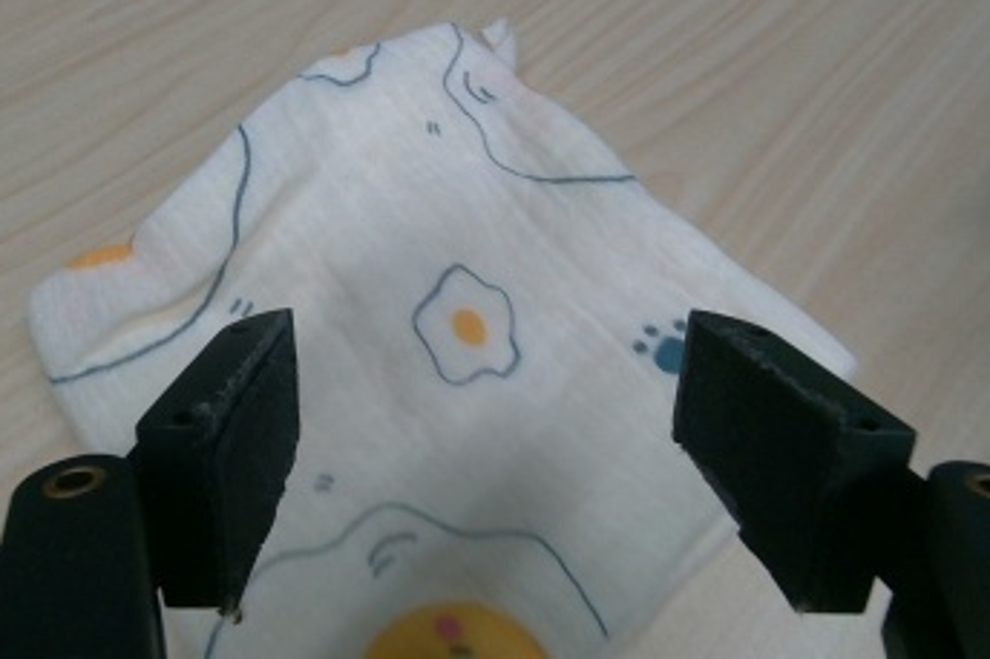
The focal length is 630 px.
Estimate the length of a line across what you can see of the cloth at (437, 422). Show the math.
Actual size: about 15.5 cm
Edges: (186, 181), (645, 621)
Size in the image = sqrt((645 - 186)^2 + (621 - 181)^2) = 636 px
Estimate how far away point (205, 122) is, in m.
0.196
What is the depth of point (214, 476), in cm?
6.8
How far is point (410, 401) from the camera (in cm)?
15.5
